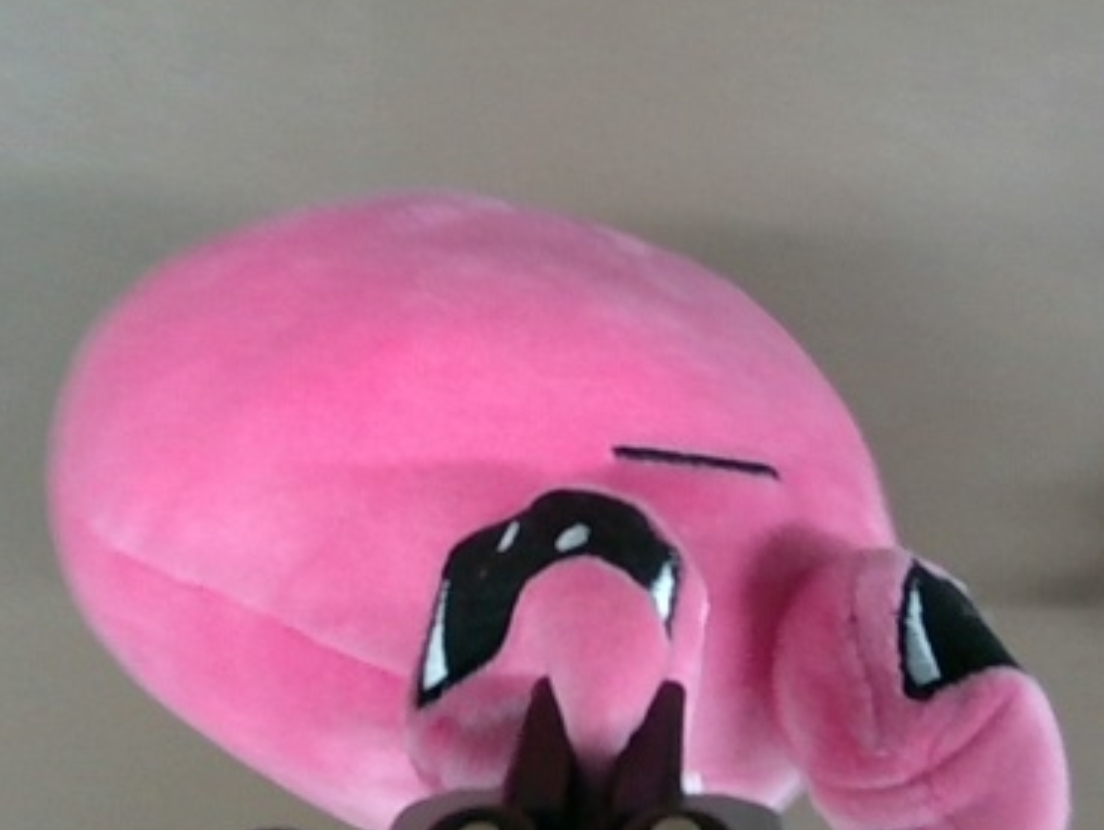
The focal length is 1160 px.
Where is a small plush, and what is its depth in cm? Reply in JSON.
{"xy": [407, 458], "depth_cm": 19.9}
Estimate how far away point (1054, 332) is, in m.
0.55
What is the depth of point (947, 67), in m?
0.51
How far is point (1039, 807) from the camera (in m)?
0.16
